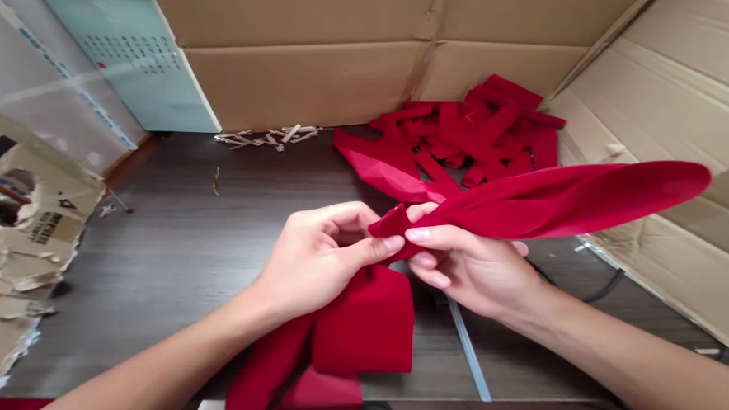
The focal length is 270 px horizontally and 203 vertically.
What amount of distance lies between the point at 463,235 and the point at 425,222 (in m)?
0.030

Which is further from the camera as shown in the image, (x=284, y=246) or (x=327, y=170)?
(x=327, y=170)

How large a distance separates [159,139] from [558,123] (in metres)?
0.692

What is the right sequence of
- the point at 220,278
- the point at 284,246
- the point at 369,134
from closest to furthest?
the point at 284,246
the point at 220,278
the point at 369,134

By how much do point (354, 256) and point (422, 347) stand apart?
0.143m

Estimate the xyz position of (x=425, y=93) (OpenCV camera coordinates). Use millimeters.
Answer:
(111, -274, 509)

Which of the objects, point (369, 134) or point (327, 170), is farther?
point (369, 134)

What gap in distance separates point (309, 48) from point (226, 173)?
0.270 m

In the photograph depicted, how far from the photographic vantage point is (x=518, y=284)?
0.182 metres

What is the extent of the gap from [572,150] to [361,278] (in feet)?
1.428

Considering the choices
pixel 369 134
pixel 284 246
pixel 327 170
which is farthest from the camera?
pixel 369 134

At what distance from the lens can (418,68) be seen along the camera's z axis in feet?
1.472

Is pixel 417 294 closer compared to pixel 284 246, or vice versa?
pixel 284 246

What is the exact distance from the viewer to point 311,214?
17.4 centimetres

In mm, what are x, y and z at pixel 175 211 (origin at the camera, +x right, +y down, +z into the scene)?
(-238, 12, 311)

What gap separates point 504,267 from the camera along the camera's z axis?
0.180 meters

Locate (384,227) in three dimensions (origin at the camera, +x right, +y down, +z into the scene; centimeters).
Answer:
(1.2, 1.9, 17.1)

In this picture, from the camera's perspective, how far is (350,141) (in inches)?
18.24

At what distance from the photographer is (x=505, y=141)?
0.451m

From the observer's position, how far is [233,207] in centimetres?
32.3

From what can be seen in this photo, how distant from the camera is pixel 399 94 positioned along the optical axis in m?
0.488

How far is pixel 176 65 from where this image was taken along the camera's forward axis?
0.351 m

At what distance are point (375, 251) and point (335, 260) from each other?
0.104ft
